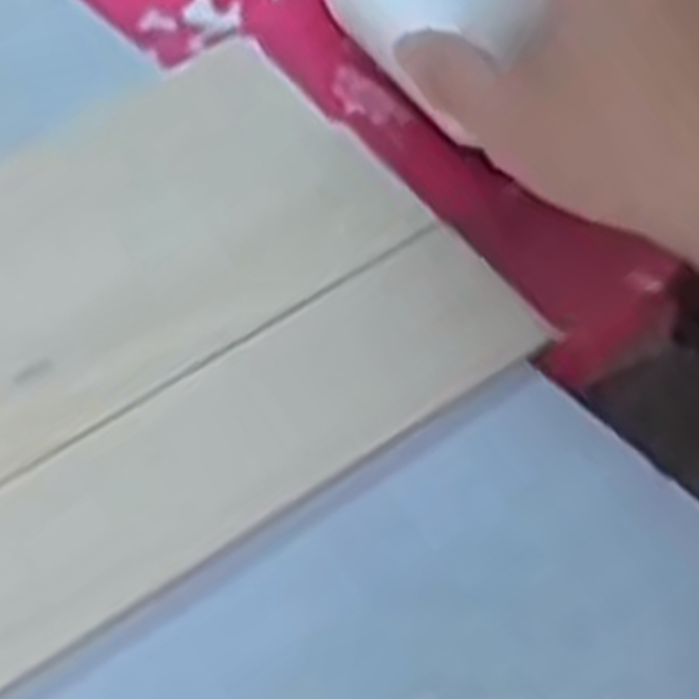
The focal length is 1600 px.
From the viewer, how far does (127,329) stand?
53.3 cm

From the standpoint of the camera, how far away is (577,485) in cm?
49.5

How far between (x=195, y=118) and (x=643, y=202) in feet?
0.602

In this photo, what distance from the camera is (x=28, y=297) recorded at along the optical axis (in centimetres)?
54.2

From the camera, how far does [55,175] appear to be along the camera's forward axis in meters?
0.572

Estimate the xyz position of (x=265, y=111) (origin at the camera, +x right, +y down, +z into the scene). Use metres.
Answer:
(-0.031, -0.087, 0.585)

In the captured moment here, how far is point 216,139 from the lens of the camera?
0.579m

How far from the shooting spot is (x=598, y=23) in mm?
483

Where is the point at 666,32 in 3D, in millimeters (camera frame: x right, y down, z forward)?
(90, -91, 474)

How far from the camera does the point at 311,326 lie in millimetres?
517

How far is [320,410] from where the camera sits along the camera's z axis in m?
0.503

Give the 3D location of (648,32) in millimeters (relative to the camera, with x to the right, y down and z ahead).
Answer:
(85, -91, 475)

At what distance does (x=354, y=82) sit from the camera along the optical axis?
2.053 ft
